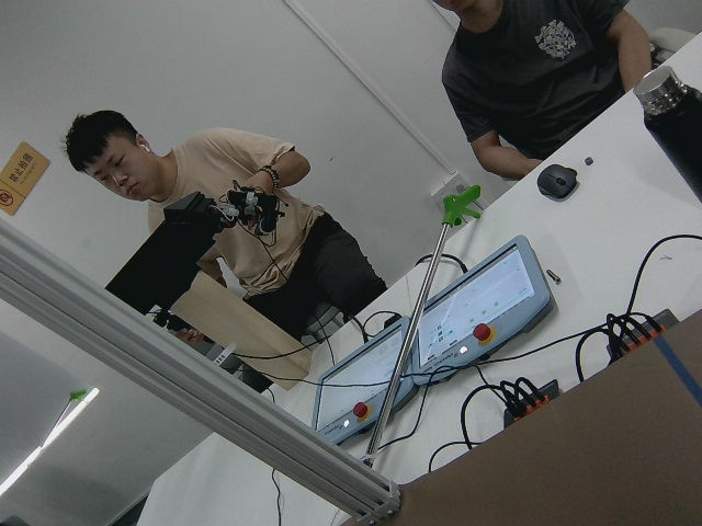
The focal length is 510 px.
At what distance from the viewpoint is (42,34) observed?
2.148m

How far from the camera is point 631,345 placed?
64.8cm

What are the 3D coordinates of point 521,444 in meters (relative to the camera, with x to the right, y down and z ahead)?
(0.195, 0.212, 0.585)

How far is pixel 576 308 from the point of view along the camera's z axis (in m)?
0.802

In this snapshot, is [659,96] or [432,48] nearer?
[659,96]

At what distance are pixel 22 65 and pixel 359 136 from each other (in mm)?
1511

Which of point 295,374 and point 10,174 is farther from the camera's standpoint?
point 10,174

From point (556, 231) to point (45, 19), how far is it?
2.254 meters

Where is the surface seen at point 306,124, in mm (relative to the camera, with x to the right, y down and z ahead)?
(-210, -631, 2333)

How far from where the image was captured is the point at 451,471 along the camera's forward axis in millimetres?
636

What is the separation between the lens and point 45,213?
2.564 metres

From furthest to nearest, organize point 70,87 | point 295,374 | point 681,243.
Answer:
point 70,87
point 295,374
point 681,243

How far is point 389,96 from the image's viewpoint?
2.273 m

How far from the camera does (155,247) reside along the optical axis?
119.1cm

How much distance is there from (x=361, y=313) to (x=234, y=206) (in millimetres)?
431

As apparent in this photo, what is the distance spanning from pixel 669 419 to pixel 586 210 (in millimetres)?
534

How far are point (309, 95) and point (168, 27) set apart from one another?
64.8 centimetres

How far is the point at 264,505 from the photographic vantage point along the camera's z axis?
1.121 meters

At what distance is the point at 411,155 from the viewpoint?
2.404 m

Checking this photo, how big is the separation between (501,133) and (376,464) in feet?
3.531

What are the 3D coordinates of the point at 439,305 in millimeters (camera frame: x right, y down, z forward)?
(180, 91, 1053)

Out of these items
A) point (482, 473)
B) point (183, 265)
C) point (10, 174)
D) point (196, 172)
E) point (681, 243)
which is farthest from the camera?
point (10, 174)

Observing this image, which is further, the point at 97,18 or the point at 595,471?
the point at 97,18
